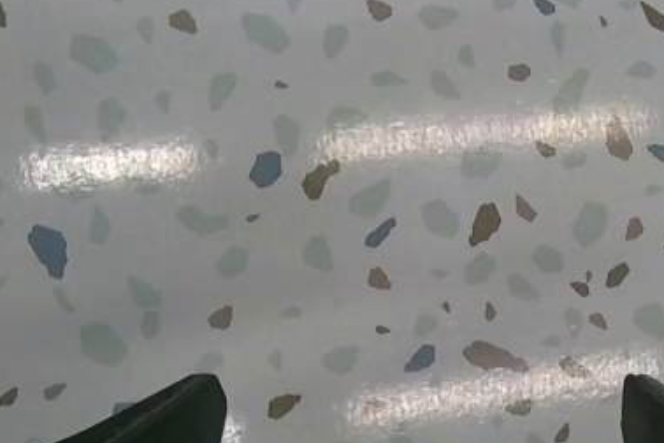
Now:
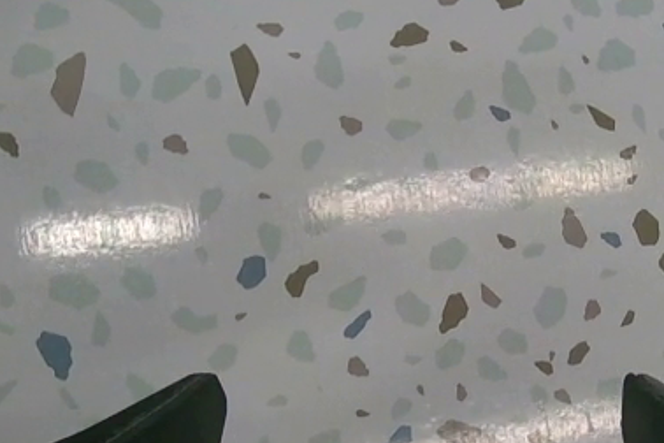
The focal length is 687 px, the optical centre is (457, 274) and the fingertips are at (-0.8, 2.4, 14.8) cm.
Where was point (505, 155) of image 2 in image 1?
[547, 53]
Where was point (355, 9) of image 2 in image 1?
out of view
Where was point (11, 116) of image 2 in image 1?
out of view
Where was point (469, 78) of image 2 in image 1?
out of view
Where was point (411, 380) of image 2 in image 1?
[437, 296]
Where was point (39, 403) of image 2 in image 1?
[32, 303]
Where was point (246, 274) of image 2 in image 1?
[260, 171]
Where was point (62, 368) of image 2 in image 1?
[56, 266]
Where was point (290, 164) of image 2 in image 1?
[311, 50]
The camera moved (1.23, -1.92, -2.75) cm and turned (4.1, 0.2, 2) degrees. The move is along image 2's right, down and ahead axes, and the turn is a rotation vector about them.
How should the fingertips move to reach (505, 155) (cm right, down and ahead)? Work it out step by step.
In image 1: (547, 53)
Lens distortion: small
Corrected for the turn = (547, 53) rotated by (-4.1, -0.2, -2) degrees = (536, 103)
Parallax in y = 103 - 155 = -52 px
Pixels from centre = 103 - 274 = -171 px
Depth = (focal length * move down - pixels from centre * move ahead) / parallax = (687 * (-1.92) - (-171) * (-2.75)) / (-52) = (-1319.04 - 470.25) / (-52) = -1789.29 / (-52) = 34.4 cm
Right of the camera = (x - centre x) * depth / focal length = (505 - 457) * 34.4 / 687 = 2.4 cm
Down from the camera = (y - centre y) * depth / focal length = (155 - 274) * 34.4 / 687 = -6.0 cm
Offset = (right, down, depth) - fingertips = (2.4, -6.0, 34.4) - (-0.8, 2.4, 14.8) = (3.2, -8.4, 19.6) cm
Is that point where the fingertips would close? no
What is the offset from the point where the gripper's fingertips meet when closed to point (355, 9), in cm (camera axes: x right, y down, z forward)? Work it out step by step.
In image 1: out of view, so can't triangulate
Depth by eye ~ 32.1 cm
Right of the camera = (x - centre x) * depth / focal length = (355 - 457) * 32.1 / 687 = -4.8 cm
Down from the camera = (y - centre y) * depth / focal length = (9 - 274) * 32.1 / 687 = -12.4 cm
Offset = (right, down, depth) - fingertips = (-4.8, -12.4, 32.1) - (-0.8, 2.4, 14.8) = (-4.0, -14.8, 17.3) cm
Is that point where the fingertips would close? no
